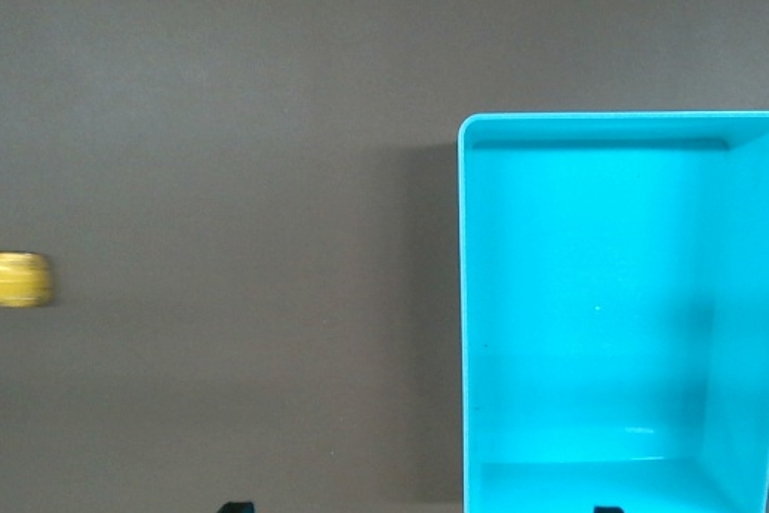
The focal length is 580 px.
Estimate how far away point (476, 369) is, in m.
0.521
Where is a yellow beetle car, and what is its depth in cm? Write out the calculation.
Position in the image: (21, 277)
Endpoints: (22, 252), (22, 307)
Apparent size = 307 − 252 = 55 px
Actual size ≈ 4.8 cm
Distance from the camera = focal length × actual size / apparent size = 580 × 4.8 / 55 = 50.6 cm
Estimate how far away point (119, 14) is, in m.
0.454
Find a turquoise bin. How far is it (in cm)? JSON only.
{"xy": [633, 119], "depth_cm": 39.0}
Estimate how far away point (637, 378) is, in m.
0.524
